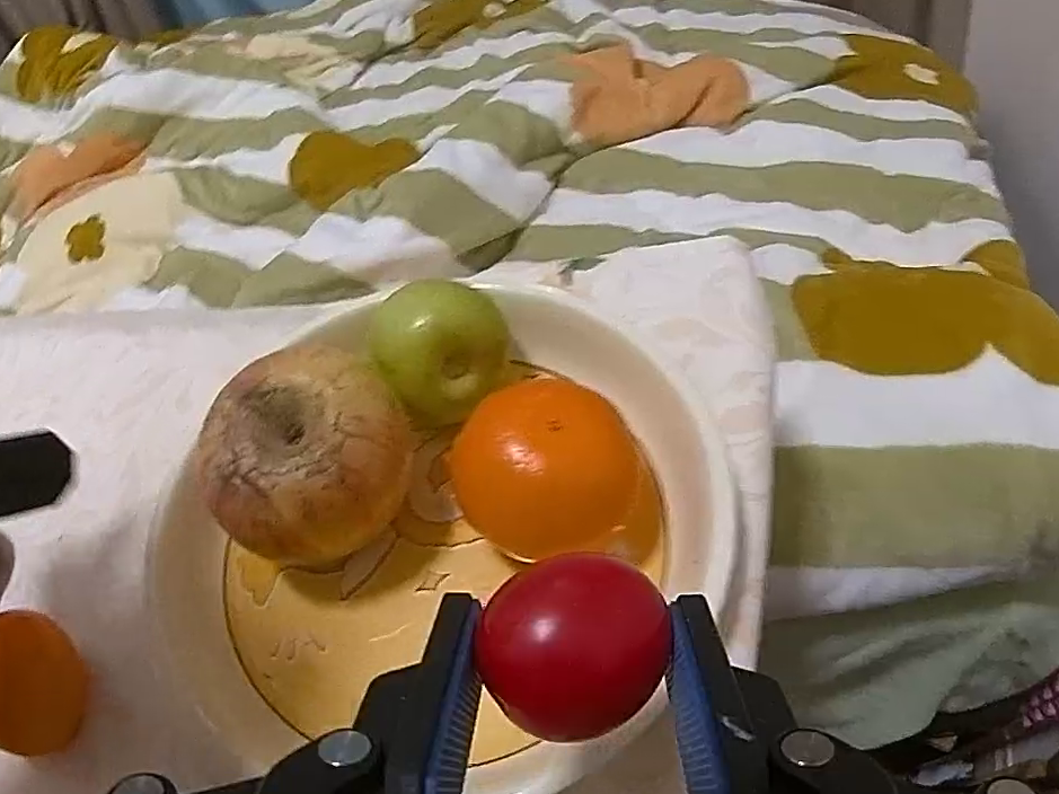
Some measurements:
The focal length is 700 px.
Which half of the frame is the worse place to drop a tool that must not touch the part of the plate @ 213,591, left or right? left
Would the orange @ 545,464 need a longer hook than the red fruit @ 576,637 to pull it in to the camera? yes
